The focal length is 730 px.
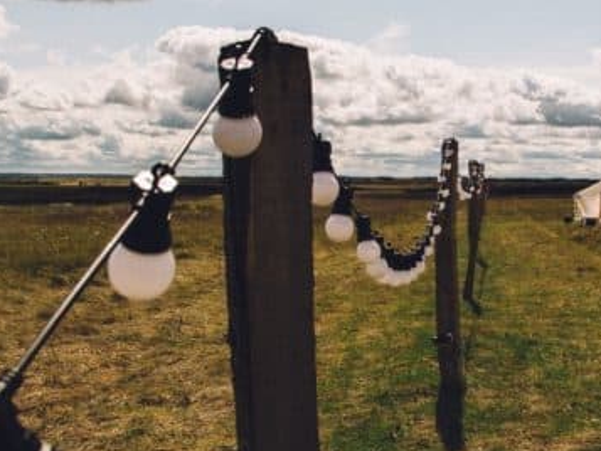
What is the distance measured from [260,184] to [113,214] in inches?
1473

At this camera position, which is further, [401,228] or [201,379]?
[401,228]

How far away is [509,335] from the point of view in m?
10.1

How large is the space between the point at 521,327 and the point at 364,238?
6131 millimetres

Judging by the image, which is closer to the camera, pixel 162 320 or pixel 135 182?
pixel 135 182

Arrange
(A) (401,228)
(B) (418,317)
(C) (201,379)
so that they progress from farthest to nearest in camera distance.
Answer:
(A) (401,228)
(B) (418,317)
(C) (201,379)

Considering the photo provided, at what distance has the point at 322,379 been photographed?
845 cm

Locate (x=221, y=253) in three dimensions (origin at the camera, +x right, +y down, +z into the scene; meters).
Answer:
(-2.08, 0.75, 20.61)

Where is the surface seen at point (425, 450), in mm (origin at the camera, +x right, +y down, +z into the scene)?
(1062, 1905, 6158)

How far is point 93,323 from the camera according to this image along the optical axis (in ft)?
38.8

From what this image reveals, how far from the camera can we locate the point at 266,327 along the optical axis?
2.81 m

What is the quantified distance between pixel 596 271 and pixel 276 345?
15392 millimetres

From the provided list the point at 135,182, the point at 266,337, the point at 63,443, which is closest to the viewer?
the point at 135,182

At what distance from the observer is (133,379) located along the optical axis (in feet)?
29.9

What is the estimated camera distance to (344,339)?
1048 centimetres

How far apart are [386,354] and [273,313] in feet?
22.5

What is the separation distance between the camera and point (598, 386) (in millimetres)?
7580

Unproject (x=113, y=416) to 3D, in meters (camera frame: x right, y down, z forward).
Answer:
(-1.82, 1.91, 7.81)

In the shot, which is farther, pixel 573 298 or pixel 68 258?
pixel 68 258

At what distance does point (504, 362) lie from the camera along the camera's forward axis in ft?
28.5

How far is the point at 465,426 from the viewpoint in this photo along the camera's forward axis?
6.59 meters

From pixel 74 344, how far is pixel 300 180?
8613 millimetres

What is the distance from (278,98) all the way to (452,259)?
511 cm
